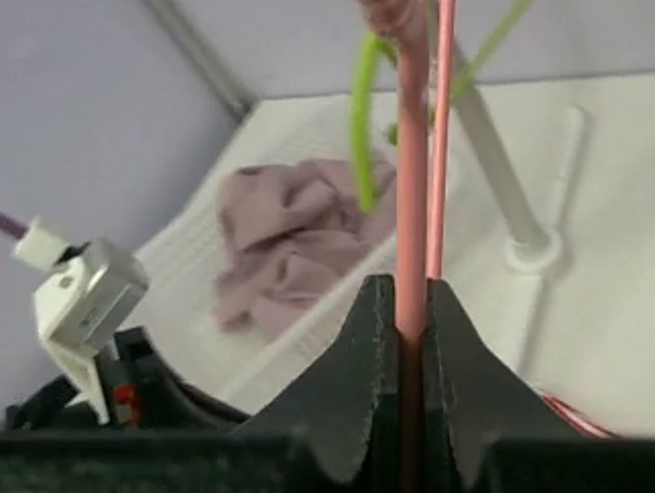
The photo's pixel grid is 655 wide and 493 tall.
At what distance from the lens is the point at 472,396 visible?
0.09 meters

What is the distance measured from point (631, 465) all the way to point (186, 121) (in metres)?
1.14

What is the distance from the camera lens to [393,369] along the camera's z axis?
0.10m

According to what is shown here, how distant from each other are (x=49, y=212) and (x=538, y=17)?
0.61 m

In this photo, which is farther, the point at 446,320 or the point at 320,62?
the point at 320,62

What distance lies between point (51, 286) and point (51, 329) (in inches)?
0.93

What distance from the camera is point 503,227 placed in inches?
30.57

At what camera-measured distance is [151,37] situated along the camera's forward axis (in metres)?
1.08

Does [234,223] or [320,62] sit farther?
[320,62]

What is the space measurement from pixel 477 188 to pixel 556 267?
0.16 m

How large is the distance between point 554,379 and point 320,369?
1.922ft

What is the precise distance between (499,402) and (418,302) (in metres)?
0.04

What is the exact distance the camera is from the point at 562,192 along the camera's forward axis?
0.74 meters

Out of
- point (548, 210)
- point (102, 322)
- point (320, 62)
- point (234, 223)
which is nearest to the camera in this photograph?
point (102, 322)

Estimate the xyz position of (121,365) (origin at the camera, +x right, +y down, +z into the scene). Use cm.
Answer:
(-9.5, 5.5, 38.7)

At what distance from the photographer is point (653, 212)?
69.6cm

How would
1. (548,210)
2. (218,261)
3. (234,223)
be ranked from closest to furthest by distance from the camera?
(548,210), (234,223), (218,261)

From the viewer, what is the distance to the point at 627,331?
636 millimetres

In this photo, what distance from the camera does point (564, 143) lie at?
0.80m

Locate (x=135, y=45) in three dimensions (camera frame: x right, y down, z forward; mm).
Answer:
(-249, -263, 1062)

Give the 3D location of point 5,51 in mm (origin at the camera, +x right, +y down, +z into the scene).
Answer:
(-361, -221, 930)

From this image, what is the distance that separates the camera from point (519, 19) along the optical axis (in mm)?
833
